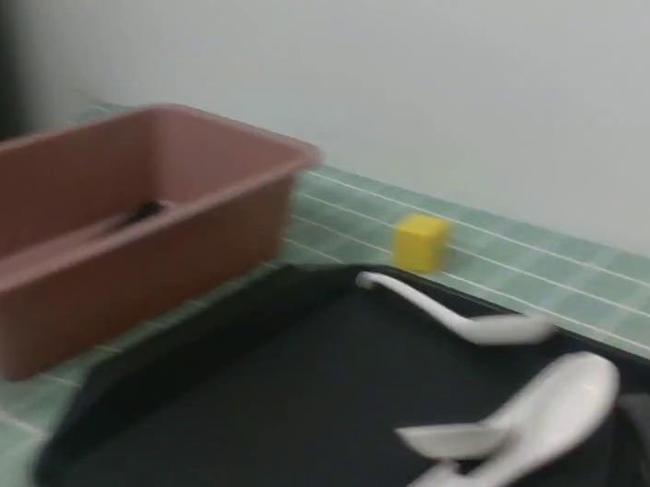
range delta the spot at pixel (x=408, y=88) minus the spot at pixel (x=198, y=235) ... 7.0 in.
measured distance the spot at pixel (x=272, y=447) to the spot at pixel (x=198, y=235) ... 6.5 in.
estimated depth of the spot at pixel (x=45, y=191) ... 27.8 in.
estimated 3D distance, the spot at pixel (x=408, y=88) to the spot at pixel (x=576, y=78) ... 6.2 in.
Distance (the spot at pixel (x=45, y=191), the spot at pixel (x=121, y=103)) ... 14.4 in.
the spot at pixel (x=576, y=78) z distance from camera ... 25.0 in.
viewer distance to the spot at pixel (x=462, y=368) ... 20.6 in.
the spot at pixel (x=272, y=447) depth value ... 18.4 in.
